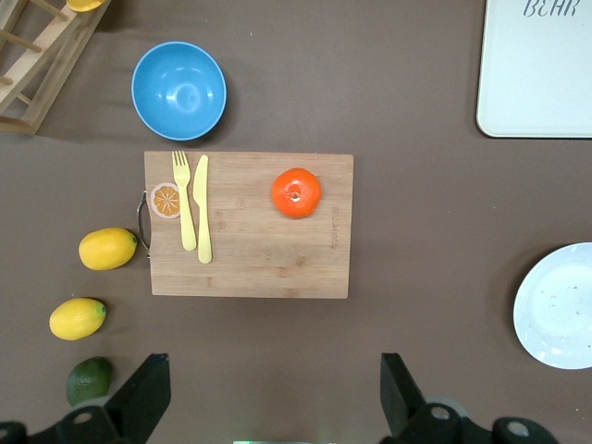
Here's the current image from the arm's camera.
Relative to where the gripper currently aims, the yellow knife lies 14.5 centimeters to the left and 9.8 centimeters up.
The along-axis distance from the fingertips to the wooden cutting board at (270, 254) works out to 42.2 centimeters.
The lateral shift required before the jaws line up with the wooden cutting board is 3.7 centimeters to the left.
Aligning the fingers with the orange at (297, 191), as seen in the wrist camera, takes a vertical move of 8.0 centimeters up.
